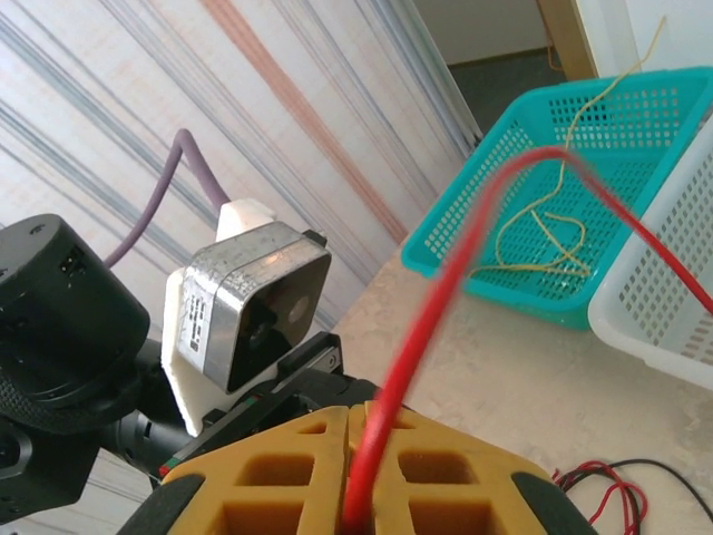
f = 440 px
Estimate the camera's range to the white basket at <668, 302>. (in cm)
About 42.0 cm.
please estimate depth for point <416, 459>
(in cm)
About 7.3 cm.
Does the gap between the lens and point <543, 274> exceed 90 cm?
No.
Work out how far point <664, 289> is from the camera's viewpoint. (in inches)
About 16.4 in.
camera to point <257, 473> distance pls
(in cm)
About 7.1 cm.
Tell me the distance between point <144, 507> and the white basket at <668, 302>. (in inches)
About 19.4 in.
